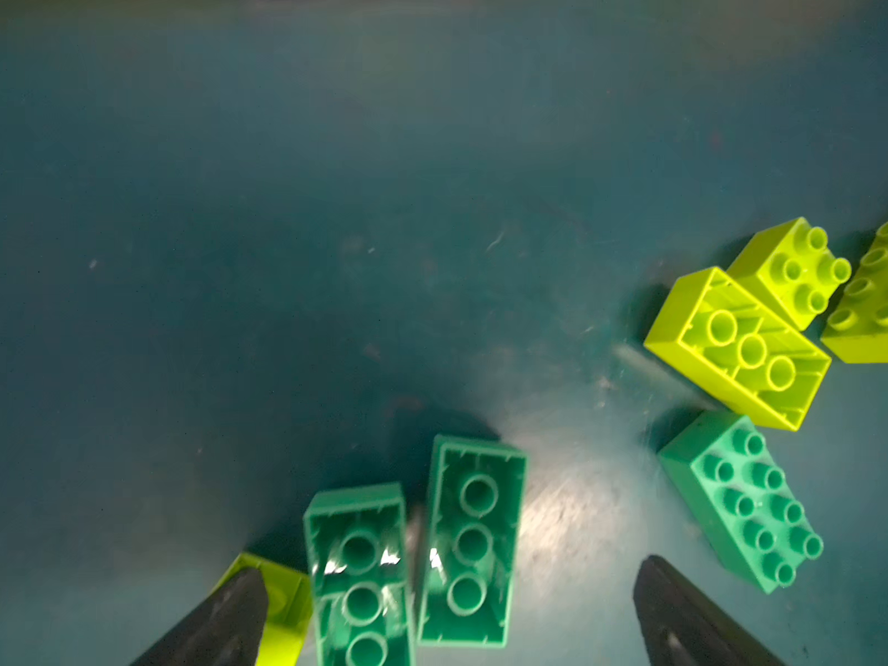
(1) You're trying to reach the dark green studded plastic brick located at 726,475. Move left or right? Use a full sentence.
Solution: The side of the gripper that the dark green studded plastic brick located at 726,475 is on is the right.
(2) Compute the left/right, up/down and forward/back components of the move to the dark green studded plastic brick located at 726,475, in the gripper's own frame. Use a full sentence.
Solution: The TCP reaches the dark green studded plastic brick located at 726,475 after a tool-frame translation of 0.110 m right, 0.021 m down and 0.047 m forward.
